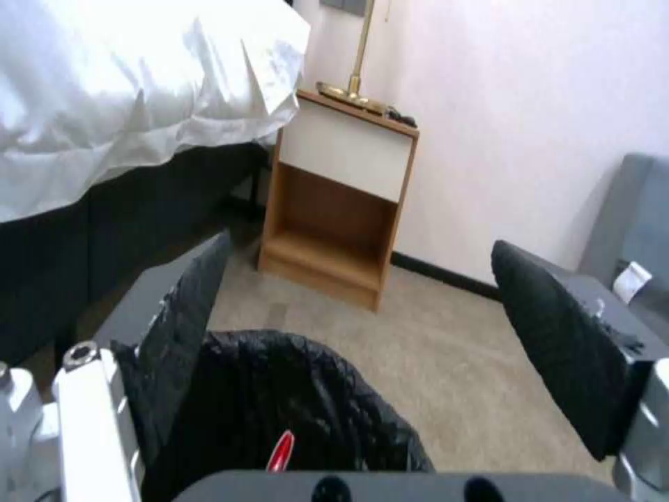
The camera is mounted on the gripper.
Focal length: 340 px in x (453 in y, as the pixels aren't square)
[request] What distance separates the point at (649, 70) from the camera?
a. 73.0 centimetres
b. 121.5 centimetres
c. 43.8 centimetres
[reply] b
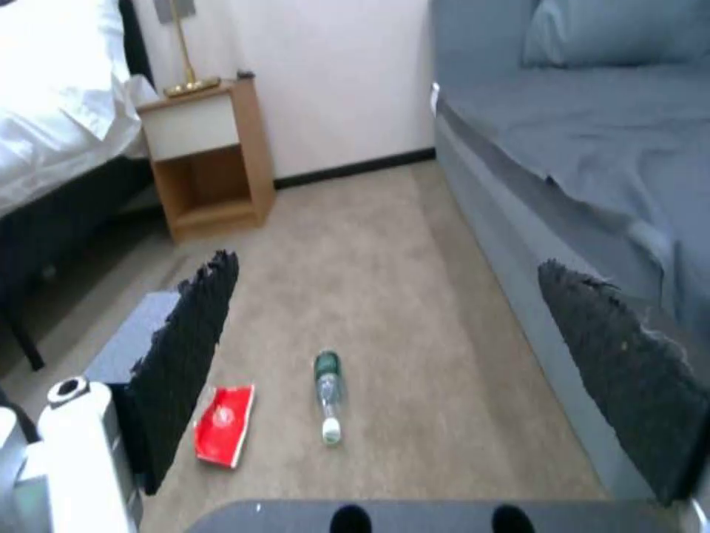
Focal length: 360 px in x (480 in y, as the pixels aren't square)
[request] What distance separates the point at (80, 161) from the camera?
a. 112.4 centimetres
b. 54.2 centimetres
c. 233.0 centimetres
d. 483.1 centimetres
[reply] a
